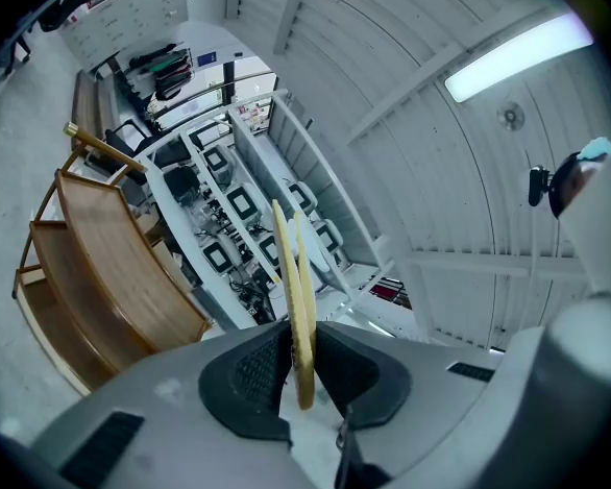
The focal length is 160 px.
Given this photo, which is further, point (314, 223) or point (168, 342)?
point (314, 223)

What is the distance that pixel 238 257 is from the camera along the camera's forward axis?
1233 mm

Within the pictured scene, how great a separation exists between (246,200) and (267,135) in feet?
3.671

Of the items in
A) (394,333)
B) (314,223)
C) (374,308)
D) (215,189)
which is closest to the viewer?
(215,189)

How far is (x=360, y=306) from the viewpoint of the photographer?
563.6 centimetres

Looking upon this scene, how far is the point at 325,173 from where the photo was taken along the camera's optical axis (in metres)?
1.329

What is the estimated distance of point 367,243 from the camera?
1401 mm

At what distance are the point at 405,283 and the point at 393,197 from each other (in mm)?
1439

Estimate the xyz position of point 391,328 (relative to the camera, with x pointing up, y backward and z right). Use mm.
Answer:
(-2692, -4384, 2773)

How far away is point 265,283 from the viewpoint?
18.109ft

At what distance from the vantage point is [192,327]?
42.5cm

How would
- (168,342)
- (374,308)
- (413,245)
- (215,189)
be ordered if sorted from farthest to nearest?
1. (374,308)
2. (413,245)
3. (215,189)
4. (168,342)

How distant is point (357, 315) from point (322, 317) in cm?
452.9

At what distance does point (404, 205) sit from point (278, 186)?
1814 mm

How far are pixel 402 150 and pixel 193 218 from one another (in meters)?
2.398

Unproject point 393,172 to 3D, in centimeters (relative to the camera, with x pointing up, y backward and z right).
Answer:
(93.9, -182.9, 115.2)

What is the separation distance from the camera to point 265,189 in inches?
63.12

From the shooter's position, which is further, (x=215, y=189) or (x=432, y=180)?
(x=432, y=180)

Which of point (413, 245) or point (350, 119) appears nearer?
point (350, 119)

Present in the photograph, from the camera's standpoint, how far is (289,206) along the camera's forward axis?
4.251 feet

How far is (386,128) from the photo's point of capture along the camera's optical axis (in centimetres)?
151.8

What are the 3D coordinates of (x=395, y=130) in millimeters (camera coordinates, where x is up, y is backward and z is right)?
(1293, -1450, 1034)

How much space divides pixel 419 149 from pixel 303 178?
1.339m
